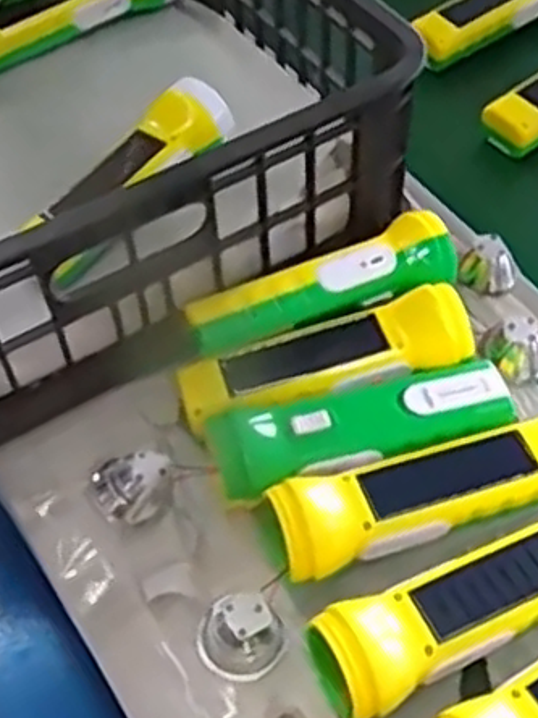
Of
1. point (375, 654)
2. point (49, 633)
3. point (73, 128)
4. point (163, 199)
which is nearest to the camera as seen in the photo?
point (375, 654)

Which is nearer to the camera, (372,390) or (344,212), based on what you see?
(372,390)

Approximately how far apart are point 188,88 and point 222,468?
0.293 m

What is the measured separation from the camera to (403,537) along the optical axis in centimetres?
49.0

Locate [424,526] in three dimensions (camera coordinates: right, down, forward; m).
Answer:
(0.078, 0.083, 0.491)

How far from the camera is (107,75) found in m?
0.779

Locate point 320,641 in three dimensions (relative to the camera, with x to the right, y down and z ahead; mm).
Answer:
(24, 130, 456)

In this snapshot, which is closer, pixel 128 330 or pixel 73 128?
pixel 128 330

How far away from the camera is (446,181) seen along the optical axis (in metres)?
0.738

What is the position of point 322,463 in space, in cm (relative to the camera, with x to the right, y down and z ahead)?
(2.7, 5.3, 50.6)

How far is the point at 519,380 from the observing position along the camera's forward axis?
1.906 feet

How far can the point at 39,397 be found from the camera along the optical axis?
573 millimetres

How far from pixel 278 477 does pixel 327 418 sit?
0.040 meters

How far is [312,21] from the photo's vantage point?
647 mm

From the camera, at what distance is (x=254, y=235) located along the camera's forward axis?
0.573 meters

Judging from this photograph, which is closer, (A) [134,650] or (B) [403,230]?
(A) [134,650]

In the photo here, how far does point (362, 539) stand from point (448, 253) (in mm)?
200

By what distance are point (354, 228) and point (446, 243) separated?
2.39 inches

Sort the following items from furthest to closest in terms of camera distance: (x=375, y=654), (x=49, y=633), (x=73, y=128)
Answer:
1. (x=49, y=633)
2. (x=73, y=128)
3. (x=375, y=654)

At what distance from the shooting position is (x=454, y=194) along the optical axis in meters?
0.744

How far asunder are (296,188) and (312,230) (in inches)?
1.24

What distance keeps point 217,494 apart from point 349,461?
2.81 inches

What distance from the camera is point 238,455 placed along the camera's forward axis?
512 millimetres
